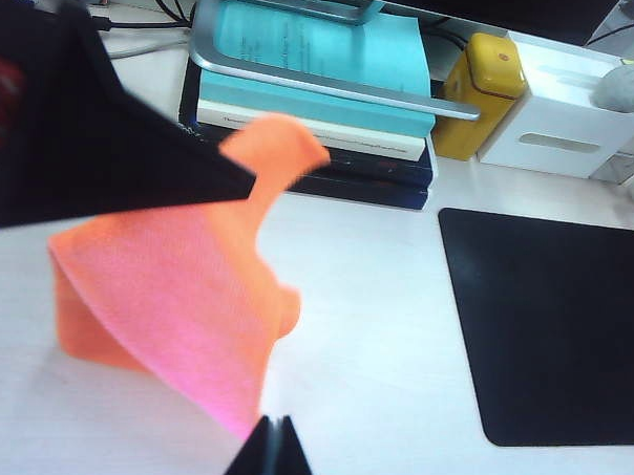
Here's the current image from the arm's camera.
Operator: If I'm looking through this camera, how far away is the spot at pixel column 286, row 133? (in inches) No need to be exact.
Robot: 11 inches
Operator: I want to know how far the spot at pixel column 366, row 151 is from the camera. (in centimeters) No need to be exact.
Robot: 54 centimeters
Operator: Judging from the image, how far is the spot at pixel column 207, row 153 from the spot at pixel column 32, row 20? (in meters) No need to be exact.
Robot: 0.07 meters
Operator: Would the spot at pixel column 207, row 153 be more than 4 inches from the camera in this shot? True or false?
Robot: true
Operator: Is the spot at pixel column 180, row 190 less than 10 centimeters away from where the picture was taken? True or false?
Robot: false
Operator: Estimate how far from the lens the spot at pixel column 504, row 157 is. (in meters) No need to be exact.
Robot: 0.64 meters
